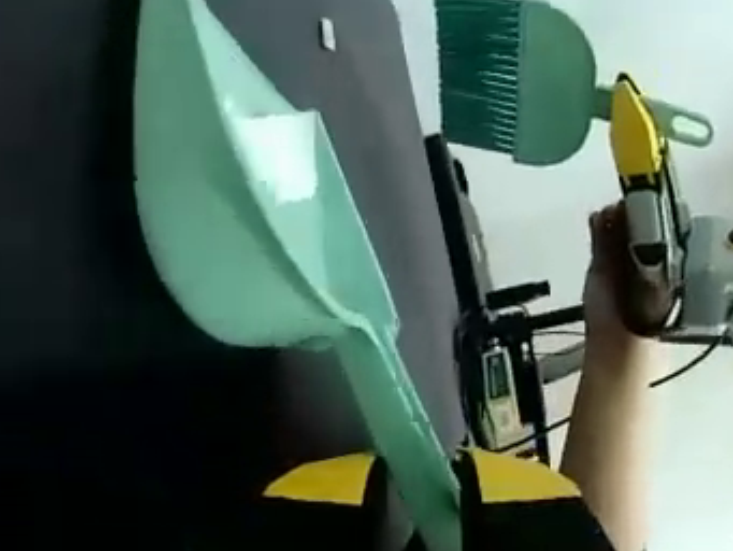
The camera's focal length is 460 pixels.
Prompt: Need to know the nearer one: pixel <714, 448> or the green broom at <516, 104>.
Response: The green broom at <516, 104>

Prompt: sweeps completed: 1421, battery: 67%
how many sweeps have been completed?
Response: 1421 sweeps have been completed.

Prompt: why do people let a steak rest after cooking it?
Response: resting helps the meat hold on to its juices when you cut it.

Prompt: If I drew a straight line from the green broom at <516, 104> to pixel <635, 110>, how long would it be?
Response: 81 mm

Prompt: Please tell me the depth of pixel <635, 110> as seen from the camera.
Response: 209 mm

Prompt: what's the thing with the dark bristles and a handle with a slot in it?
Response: that's a small hand brush for sweeping.

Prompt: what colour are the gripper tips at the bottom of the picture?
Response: they're yellow.

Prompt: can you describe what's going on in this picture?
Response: a gripper with yellow tips is holding a light green dustpan by its handle over a dark surface. off to the right, a second yellow-tipped gripper is holding a green brush, with someone's arm reaching up to it. the background behind the brush is pale.

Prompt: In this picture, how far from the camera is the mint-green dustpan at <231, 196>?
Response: 77 mm

